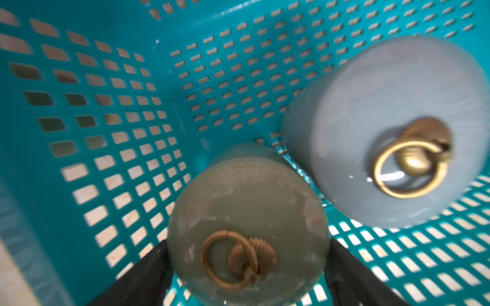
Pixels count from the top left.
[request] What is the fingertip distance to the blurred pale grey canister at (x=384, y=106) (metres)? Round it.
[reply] about 0.09 m
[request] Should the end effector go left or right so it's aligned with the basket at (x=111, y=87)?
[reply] left
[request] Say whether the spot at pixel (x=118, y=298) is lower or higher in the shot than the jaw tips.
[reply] lower
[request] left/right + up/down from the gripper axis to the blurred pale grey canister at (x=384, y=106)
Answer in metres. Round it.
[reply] right by 0.05 m / up by 0.07 m
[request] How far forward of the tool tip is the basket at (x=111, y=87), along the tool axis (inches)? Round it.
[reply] about 2 in
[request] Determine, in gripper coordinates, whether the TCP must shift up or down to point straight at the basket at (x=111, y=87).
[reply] up
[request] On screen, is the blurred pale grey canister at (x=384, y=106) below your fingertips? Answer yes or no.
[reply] no
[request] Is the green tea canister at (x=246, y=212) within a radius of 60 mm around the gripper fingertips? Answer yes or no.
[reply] yes
